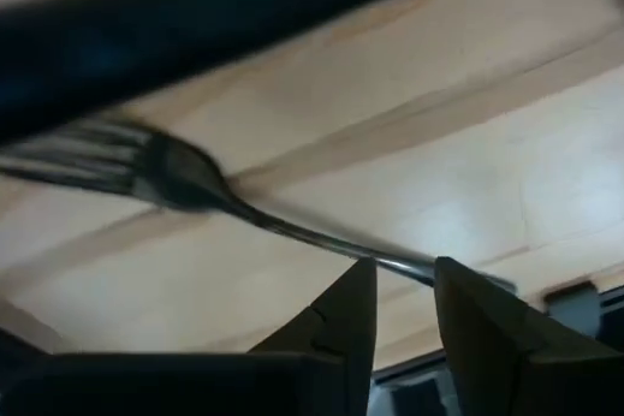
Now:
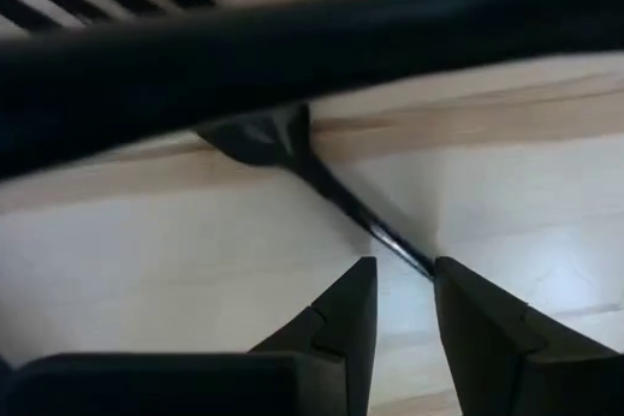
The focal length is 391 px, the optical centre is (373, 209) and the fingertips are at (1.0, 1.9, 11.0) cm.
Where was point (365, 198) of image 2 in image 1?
[294, 220]
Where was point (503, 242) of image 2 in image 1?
[416, 220]
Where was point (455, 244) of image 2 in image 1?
[389, 233]
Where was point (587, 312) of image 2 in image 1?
[505, 256]
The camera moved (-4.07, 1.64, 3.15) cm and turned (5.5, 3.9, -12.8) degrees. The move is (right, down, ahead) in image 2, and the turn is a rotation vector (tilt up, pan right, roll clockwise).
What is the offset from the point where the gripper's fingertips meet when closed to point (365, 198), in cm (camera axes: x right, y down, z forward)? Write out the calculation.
Same point in image 1: (294, 220)
Lens distortion: small
Without the rotation = (294, 220) rotated by (-5.5, -3.9, 12.8) degrees = (261, 237)
Parallax in x = 261 - 365 = -104 px
Pixels from centre = 261 - 373 = -112 px
Depth = (focal length * move right - pixels from centre * move ahead) / parallax = (391 * (-4.07) - (-112) * 3.15) / (-104) = (-1591.37 - (-352.8)) / (-104) = -1238.57 / (-104) = 11.9 cm
Right of the camera = (x - centre x) * depth / focal length = (365 - 373) * 11.9 / 391 = -0.2 cm
Down from the camera = (y - centre y) * depth / focal length = (198 - 209) * 11.9 / 391 = -0.3 cm
Offset = (right, down, depth) - fingertips = (-0.2, -0.3, 11.9) - (1.0, 1.9, 11.0) = (-1.2, -2.2, 0.9) cm
Would closing now pinch that exact spot? no
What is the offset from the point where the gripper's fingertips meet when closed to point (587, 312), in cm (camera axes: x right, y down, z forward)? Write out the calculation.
Same point in image 1: (505, 256)
Lens distortion: small
Without the rotation = (505, 256) rotated by (-5.5, -3.9, 12.8) degrees = (461, 318)
Parallax in x = 461 - 587 = -126 px
Pixels from centre = 461 - 373 = 88 px
Depth = (focal length * move right - pixels from centre * move ahead) / parallax = (391 * (-4.07) - 88 * 3.15) / (-126) = (-1591.37 - 277.2) / (-126) = -1868.57 / (-126) = 14.8 cm
Right of the camera = (x - centre x) * depth / focal length = (587 - 373) * 14.8 / 391 = 8.1 cm
Down from the camera = (y - centre y) * depth / focal length = (312 - 209) * 14.8 / 391 = 3.9 cm
Offset = (right, down, depth) - fingertips = (8.1, 3.9, 14.8) - (1.0, 1.9, 11.0) = (7.1, 2.0, 3.8) cm
Would closing now pinch that exact spot? no
